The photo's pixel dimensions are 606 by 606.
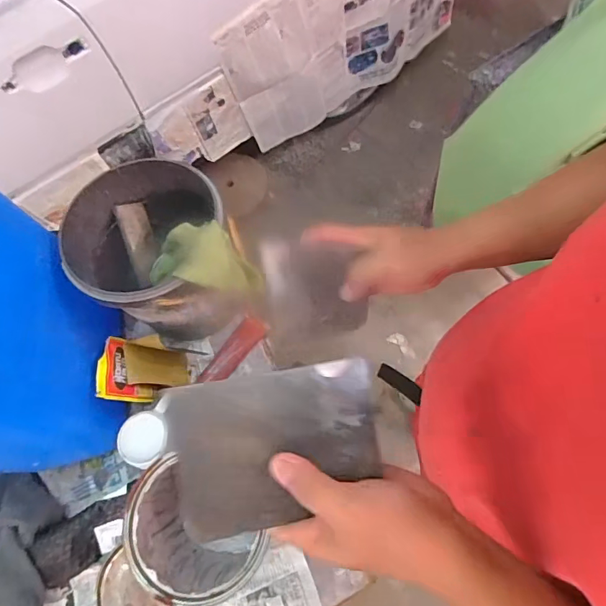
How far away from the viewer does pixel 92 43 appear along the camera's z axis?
108.6cm

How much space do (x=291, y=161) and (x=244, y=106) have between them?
33.4 centimetres

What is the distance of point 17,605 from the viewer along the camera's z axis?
60.9 centimetres

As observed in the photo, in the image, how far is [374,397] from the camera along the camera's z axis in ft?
4.74

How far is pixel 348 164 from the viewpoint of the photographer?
1751mm

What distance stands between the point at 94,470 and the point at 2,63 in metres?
0.96

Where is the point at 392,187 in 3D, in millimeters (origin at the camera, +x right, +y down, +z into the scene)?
(363, -466, 1713)

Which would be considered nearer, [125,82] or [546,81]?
[546,81]

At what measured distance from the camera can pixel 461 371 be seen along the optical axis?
381mm

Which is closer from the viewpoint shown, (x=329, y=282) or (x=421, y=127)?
(x=329, y=282)

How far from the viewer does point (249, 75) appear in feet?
4.56

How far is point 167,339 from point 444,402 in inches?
20.76

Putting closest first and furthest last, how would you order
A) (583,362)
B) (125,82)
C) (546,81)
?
(583,362) < (546,81) < (125,82)

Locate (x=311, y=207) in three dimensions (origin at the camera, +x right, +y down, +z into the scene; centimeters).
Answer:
(3.4, -37.7, 168.5)

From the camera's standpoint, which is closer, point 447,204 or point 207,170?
point 447,204

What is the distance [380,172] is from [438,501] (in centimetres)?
160.7

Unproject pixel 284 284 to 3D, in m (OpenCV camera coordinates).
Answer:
(-0.017, -0.018, 0.396)

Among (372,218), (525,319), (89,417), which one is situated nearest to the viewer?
(525,319)

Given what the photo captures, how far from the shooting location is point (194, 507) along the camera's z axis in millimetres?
279

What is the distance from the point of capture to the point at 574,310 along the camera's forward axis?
27.8 cm

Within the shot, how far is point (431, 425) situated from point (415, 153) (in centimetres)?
155.4

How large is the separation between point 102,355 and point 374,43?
146.9 cm

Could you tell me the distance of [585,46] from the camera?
27.29 inches
